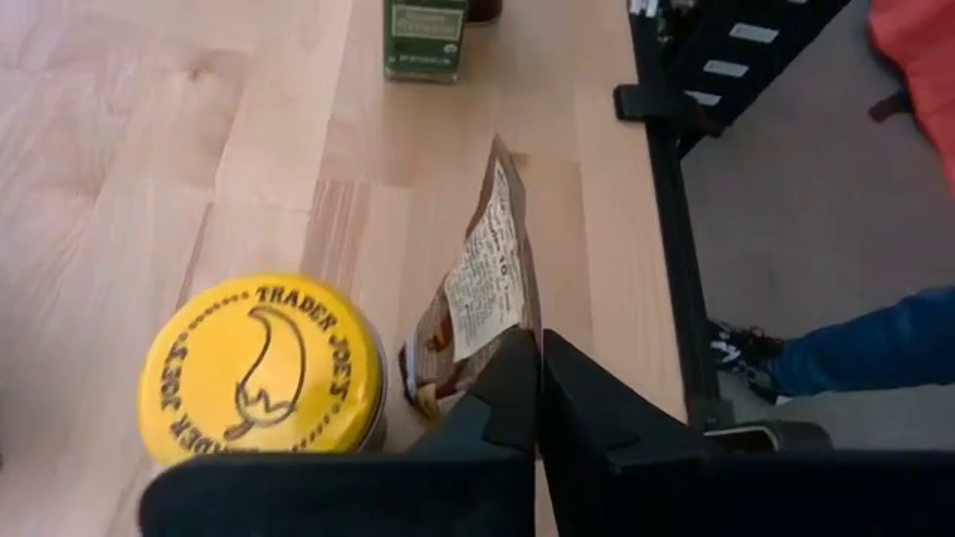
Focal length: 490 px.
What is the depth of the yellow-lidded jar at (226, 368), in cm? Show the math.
Real size ≈ 4.8 cm
Edges: (140, 375), (379, 357)
Size in pixels = sqrt((379 - 140)^2 + (375 - 357)^2) = 240 px
Distance from the camera = focal length * real size / size in pixels = 490 * 4.8 / 240 = 9.8 cm
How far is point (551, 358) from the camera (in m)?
0.087
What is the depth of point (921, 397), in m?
1.218
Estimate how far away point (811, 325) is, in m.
1.249
